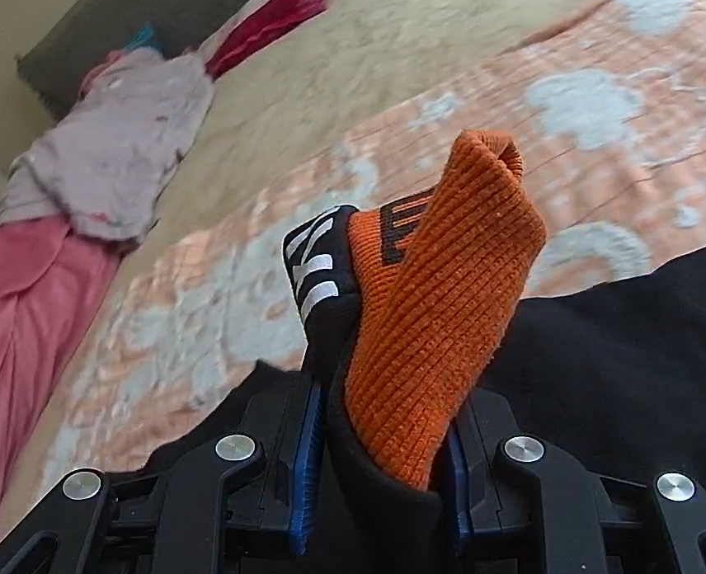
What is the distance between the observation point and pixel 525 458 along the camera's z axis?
0.075m

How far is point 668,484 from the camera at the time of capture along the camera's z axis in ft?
0.206

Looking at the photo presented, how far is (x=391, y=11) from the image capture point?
887 millimetres

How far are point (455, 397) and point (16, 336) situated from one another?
78.4 cm

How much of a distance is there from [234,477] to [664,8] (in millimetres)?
571

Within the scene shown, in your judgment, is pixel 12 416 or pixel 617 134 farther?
pixel 12 416

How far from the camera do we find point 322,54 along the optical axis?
0.958 meters

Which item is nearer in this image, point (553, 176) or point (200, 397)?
point (553, 176)

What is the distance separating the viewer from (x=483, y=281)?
0.262 feet

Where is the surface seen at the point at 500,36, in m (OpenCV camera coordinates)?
(0.188, -0.317, 0.571)

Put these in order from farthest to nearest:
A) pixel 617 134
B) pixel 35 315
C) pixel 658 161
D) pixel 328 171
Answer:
pixel 35 315
pixel 328 171
pixel 617 134
pixel 658 161

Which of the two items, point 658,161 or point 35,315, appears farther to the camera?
point 35,315

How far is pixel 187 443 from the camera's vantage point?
38.7cm

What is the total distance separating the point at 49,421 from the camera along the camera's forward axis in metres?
0.632

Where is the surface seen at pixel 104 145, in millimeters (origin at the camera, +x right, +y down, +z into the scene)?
(-543, -290, 971)

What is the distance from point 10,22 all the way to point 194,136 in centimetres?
176.9

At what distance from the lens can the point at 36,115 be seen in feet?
7.085

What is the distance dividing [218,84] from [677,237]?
138.2 cm

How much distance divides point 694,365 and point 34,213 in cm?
99.8

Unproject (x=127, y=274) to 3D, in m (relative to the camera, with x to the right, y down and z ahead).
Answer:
(-0.378, -0.014, 0.791)

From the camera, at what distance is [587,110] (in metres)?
0.384

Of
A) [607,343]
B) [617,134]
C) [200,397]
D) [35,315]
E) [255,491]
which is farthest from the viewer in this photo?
[35,315]

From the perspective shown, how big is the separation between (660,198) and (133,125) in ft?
3.680
